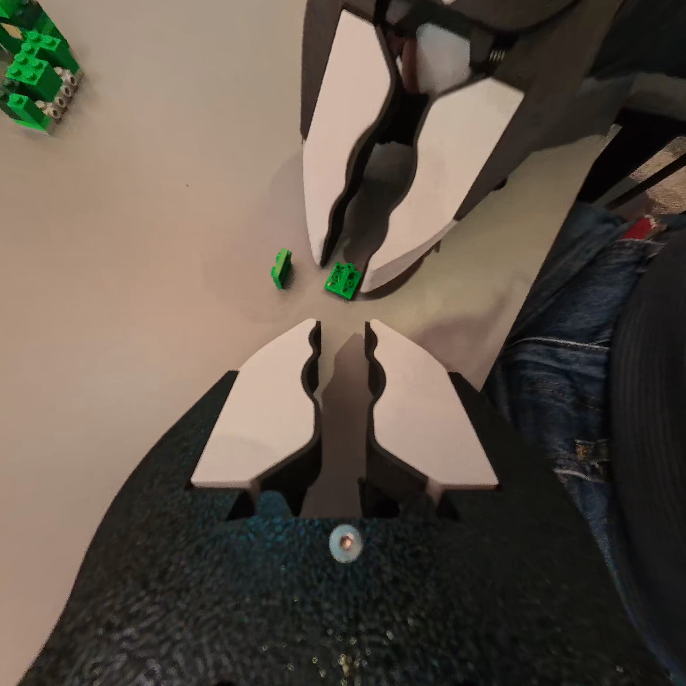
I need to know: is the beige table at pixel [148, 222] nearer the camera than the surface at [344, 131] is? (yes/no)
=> no
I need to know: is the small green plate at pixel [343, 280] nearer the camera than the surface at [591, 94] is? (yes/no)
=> yes
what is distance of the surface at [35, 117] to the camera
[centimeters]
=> around 15.6 cm
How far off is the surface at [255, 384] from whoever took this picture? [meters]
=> around 0.089 m
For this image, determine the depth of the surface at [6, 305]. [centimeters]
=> around 14.7 cm
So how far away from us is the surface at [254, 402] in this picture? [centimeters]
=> around 8.3 cm
